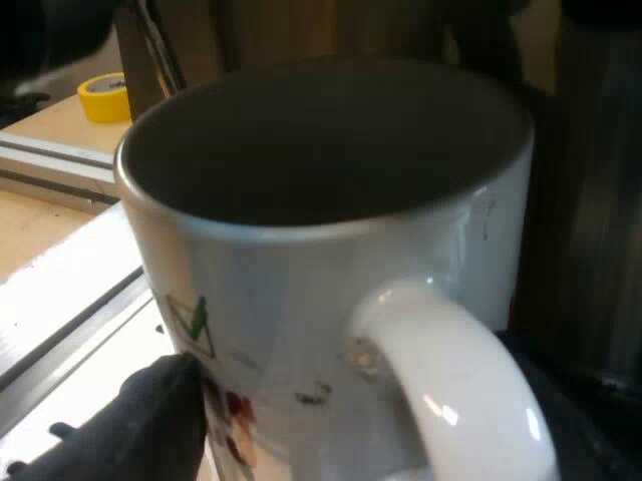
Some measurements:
Prompt: Could you estimate how much farther pixel [76, 388] is from the camera than pixel [196, 33]? No need to be exact. Reply in plain English.
Response: Pixel [76, 388] is farther from the camera than pixel [196, 33] by 3 cm.

Prompt: is the yellow tape roll seen at [106, 98] behind pixel [90, 290] depth-wise
Write 1 for yes and 0 for no.
Response: 1

Prompt: Distance of pixel [38, 438] from camera < 8.4 cm? Write 1 for yes and 0 for no.
Response: 0

Prompt: Check: pixel [206, 400] nearer than 5 cm to camera? Write 1 for yes and 0 for no.
Response: 0

Prompt: How far does the yellow tape roll seen at [106, 98] sit from pixel [76, 388]? No need to be exact. Reply in plain English.
Response: Measured in 3D, the distance from pixel [76, 388] to the yellow tape roll seen at [106, 98] is 38 cm.

Prompt: What is the depth value of pixel [45, 303]? No need to be exact. Reply in plain English.
Response: The distance between the lens and pixel [45, 303] is 25 cm.

